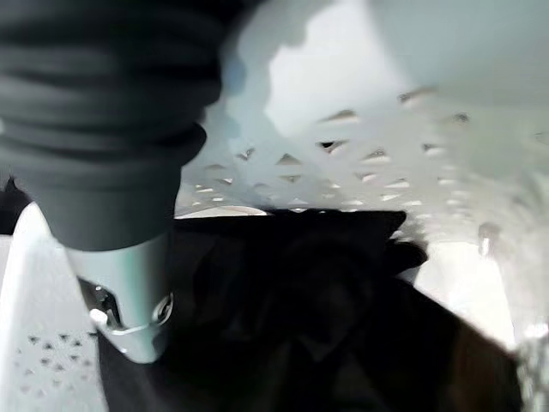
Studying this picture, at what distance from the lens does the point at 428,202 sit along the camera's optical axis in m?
0.115

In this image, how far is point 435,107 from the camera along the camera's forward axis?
0.205ft

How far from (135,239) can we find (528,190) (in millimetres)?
121

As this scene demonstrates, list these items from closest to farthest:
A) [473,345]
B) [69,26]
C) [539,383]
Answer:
[69,26] < [539,383] < [473,345]

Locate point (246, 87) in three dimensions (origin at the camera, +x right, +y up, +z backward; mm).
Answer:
(-3, 30, -61)

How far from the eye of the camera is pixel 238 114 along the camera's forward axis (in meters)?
0.068

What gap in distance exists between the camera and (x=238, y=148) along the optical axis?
0.082 meters

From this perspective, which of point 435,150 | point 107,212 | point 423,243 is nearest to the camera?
point 107,212

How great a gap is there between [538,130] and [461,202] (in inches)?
1.86

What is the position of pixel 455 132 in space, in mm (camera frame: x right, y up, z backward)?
(50, 22, -70)

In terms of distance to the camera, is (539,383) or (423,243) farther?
(423,243)

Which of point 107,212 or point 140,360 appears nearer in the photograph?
point 107,212

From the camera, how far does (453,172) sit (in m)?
0.087

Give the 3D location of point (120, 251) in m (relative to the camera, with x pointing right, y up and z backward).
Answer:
(-0.033, -0.008, -0.064)

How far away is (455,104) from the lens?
0.062m

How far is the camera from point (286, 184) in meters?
0.110

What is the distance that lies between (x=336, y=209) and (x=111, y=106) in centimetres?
11.3

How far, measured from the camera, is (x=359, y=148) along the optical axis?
0.080 metres

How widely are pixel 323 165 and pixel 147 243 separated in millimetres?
59

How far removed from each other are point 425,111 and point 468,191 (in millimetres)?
55

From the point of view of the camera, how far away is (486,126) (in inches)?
2.67
